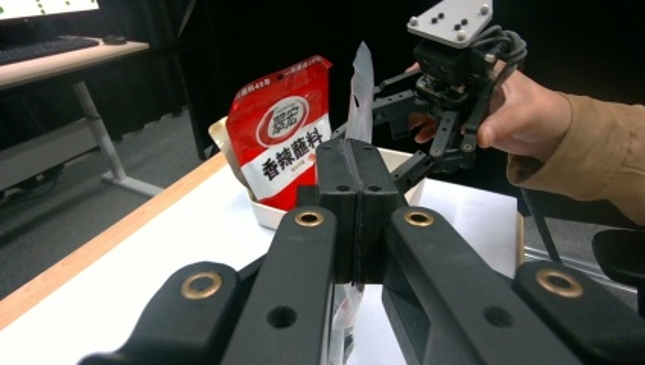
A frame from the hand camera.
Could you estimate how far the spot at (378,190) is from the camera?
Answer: 0.090 m
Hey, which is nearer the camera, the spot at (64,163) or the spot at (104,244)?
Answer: the spot at (104,244)
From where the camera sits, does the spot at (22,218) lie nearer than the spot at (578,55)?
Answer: no
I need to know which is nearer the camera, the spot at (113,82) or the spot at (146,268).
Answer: the spot at (146,268)
